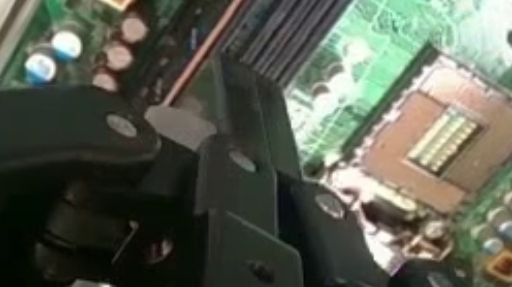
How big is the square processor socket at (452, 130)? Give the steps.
Physical size ≈ 3.9 cm
Edge pixels: (401, 191), (488, 89)
Size in the image = √((488 - 401)² + (191 - 89)²) = 134 px
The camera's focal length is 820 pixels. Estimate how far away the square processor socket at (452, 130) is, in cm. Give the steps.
Distance from the camera = focal length × physical size / size in the image = 820 × 3.9 / 134 = 23.9 cm
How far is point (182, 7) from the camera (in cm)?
20.6
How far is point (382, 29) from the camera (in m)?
0.219
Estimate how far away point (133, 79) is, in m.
0.214
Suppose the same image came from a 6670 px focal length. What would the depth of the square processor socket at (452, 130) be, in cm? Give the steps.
Distance from the camera = focal length × physical size / size in the image = 6670 × 3.9 / 134 = 194.1 cm
